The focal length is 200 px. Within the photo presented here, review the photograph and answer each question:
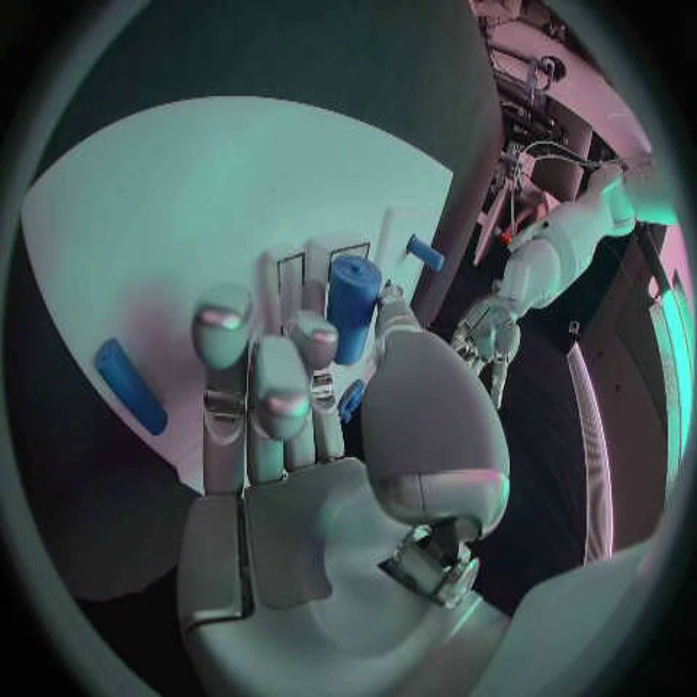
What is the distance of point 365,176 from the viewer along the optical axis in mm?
125

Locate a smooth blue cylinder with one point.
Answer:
(353, 305)

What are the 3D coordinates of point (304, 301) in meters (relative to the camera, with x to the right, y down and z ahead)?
(-0.027, -0.024, 0.128)

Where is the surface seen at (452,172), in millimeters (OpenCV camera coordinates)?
(162, -209, 221)

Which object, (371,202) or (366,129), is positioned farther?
(371,202)

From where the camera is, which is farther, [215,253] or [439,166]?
[439,166]

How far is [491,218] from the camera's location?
1.106 metres

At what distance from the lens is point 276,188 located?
8.7 cm

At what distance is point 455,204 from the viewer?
11.46 inches

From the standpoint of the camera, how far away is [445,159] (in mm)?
190

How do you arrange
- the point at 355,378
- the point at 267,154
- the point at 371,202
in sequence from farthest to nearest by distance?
1. the point at 355,378
2. the point at 371,202
3. the point at 267,154

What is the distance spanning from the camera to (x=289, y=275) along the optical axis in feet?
0.363

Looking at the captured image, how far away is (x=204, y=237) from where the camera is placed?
72mm

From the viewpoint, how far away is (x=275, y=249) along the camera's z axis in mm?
106

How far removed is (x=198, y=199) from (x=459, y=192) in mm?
395

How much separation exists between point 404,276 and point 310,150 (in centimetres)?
20.2

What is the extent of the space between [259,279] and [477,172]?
483 mm

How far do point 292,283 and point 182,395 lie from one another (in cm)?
9.3
